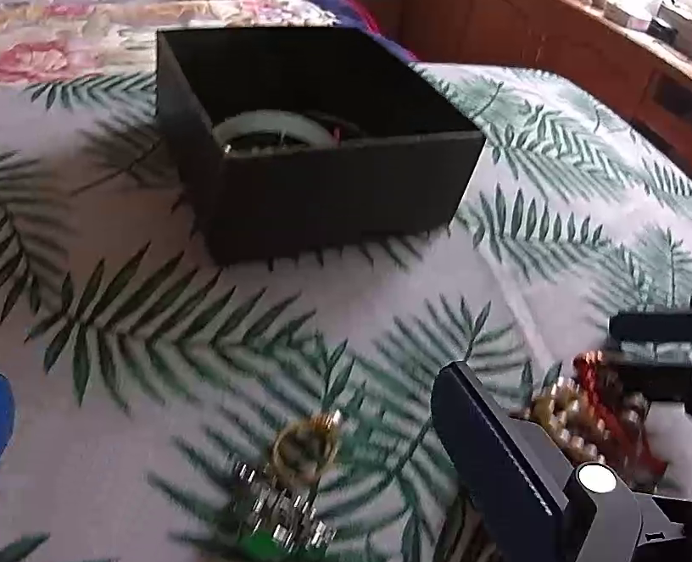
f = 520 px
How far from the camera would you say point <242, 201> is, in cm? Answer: 19.0
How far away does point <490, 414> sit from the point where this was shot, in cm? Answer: 9.8
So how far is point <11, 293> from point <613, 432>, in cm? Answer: 23.9
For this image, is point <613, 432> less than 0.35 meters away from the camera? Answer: yes
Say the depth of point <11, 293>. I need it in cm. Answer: 17.5
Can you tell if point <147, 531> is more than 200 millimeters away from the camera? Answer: no
